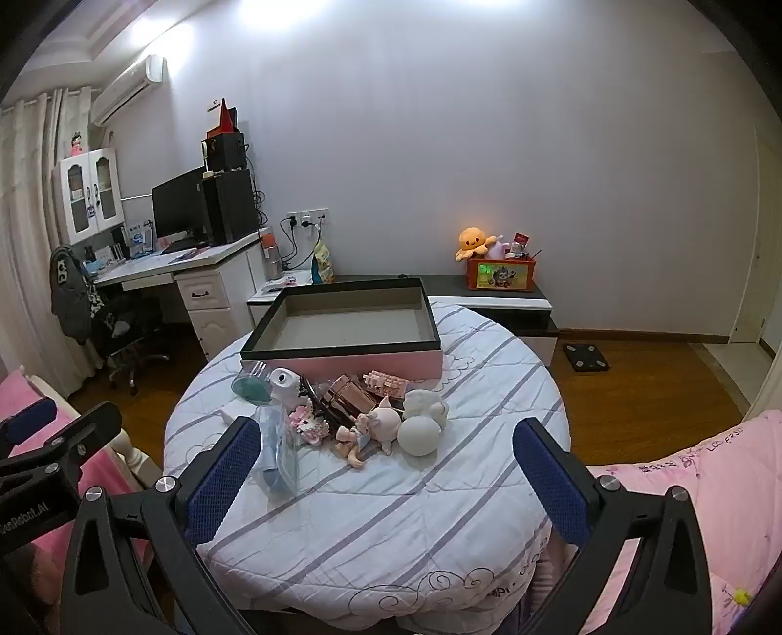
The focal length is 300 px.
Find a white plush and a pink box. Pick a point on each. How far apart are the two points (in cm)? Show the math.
White plush: at (419, 433), depth ≈ 28.5 cm
Pink box: at (321, 331), depth ≈ 51.9 cm
Gap in the image plane ≈ 17.7 cm
Depth gap = 51.9 - 28.5 = 23.4 cm
Distance = √(gap in the image plane² + depth gap²) = √(17.7² + 23.4²) = 29.3 cm
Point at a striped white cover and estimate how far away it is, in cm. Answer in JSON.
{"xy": [435, 541], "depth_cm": 20.9}
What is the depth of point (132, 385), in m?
1.381
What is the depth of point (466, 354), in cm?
43.7
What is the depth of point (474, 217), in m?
1.387
